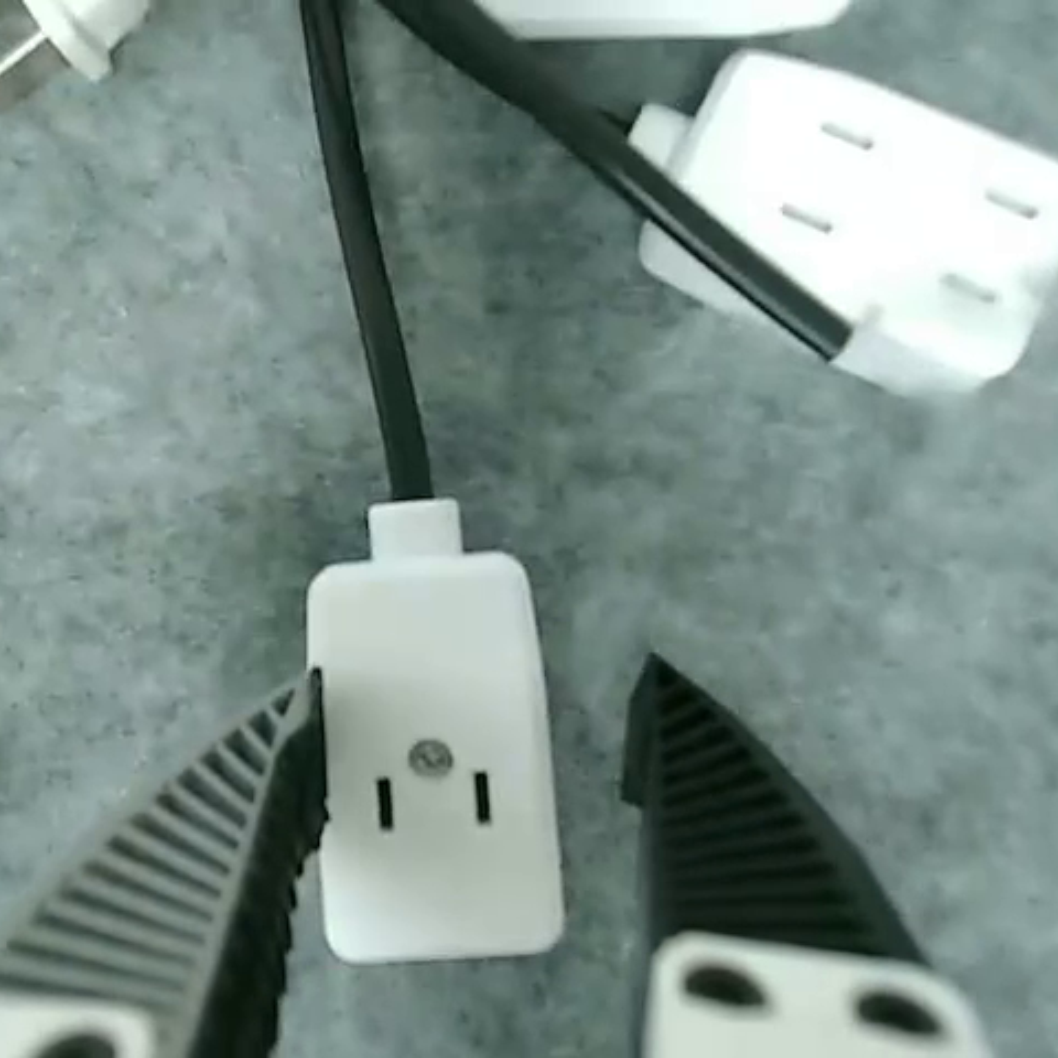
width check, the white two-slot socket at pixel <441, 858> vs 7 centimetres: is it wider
No.

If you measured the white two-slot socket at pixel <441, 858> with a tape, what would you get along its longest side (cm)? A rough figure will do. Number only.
5

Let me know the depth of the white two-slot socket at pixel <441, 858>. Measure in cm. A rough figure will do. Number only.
12

